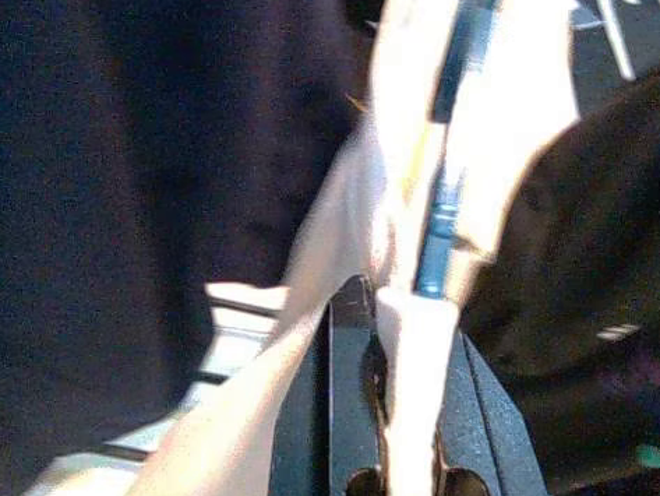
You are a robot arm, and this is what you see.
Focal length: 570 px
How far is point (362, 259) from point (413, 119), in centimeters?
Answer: A straight line from point (362, 259) to point (413, 119) would be 3.1 cm long.
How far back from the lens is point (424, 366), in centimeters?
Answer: From the lens, point (424, 366) is about 7.8 cm away.
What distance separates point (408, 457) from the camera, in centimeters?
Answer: From where the picture was taken, point (408, 457) is about 7.3 cm away.
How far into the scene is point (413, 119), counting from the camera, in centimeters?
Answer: Looking through the camera, point (413, 119) is about 11.3 cm away.
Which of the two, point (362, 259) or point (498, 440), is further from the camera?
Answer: Between point (362, 259) and point (498, 440), the more distant from the lens is point (362, 259).
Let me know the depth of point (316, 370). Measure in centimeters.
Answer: Along the camera's viewing axis, point (316, 370) is 7.9 cm out.
